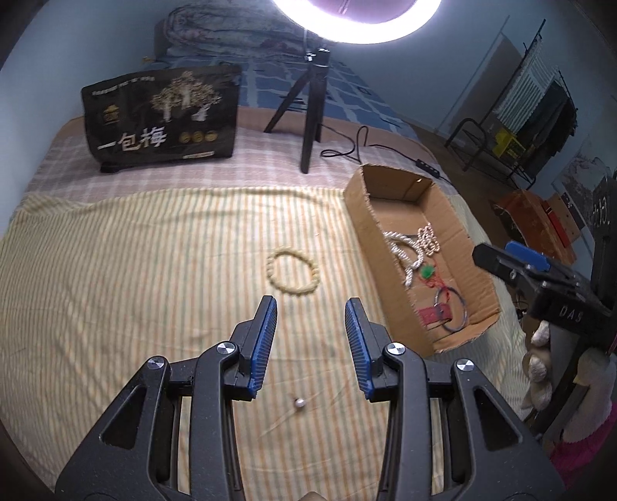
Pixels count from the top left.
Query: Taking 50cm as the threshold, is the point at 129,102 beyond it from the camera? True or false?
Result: False.
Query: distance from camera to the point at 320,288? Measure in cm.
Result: Approx. 26.4cm.
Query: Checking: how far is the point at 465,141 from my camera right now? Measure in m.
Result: Approx. 1.924m.
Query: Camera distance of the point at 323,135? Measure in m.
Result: Approx. 0.466m.
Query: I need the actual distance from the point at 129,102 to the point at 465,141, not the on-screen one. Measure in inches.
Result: Approx. 105.8in.
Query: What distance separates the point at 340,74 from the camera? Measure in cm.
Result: Approx. 94.8cm.
